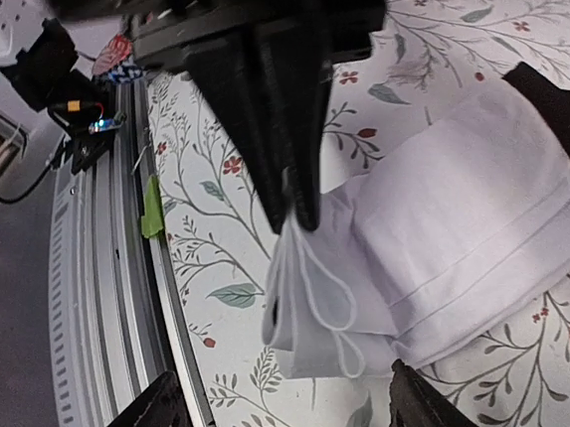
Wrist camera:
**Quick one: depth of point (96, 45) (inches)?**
I'd say 20 in.

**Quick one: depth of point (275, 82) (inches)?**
I'd say 4 in.

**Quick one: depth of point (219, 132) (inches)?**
I'd say 10 in.

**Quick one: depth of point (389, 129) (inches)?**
I'd say 8 in.

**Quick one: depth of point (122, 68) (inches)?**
I'd say 12 in.

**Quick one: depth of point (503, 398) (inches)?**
I'd say 4 in.

